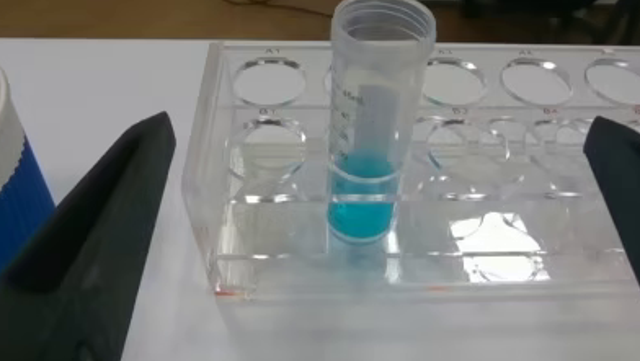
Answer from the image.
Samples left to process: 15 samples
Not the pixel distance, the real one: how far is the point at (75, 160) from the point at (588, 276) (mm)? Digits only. 253
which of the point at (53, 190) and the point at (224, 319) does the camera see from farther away point at (53, 190)
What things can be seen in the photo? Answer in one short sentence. A clear rack, a plastic tube, a white table, black gripper fingers and part of a blue and white object are in view.
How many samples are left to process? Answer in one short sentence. There are 15 samples left to process.
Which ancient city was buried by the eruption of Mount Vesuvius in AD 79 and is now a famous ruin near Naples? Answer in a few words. Pompeii
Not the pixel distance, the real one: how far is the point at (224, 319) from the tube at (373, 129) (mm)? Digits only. 107
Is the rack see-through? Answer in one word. Yes
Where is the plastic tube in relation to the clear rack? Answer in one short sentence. The tube is standing in the clear rack.
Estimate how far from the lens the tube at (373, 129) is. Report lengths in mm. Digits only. 165
